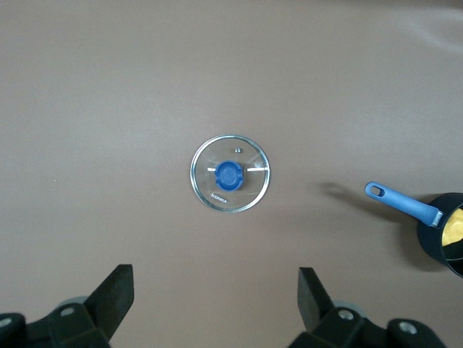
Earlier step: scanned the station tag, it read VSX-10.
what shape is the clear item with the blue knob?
It's round, like a flat disc.

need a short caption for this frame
Gripper above a tabletop with cookware

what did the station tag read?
VSX-10

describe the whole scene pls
A plain greyish-beige surface is seen from above, with a round glass lid with a blue knob near the middle. At the right edge, a dark pan with a blue handle is partly cut off and has something yellow in it. Two black gripper fingers poke in from the bottom.

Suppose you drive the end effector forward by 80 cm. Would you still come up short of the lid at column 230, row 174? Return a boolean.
false

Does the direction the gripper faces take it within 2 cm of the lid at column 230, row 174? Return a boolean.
false

